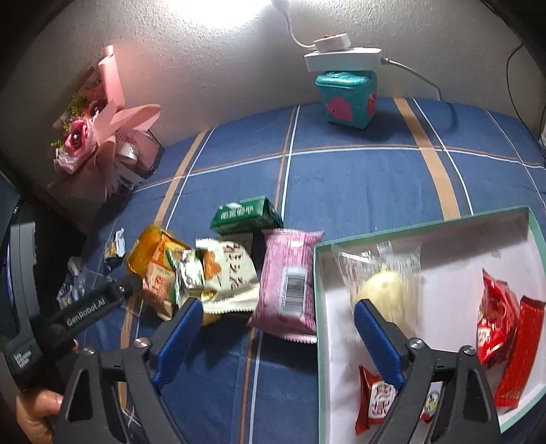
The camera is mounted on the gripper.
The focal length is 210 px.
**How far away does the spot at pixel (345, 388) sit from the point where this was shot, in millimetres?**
143 mm

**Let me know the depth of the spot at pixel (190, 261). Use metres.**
0.216 m

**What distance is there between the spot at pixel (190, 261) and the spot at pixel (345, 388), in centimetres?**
20.1 cm

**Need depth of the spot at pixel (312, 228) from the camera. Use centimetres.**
22.6 cm

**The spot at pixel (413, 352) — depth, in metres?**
0.060 m

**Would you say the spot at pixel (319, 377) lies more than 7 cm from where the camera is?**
Yes

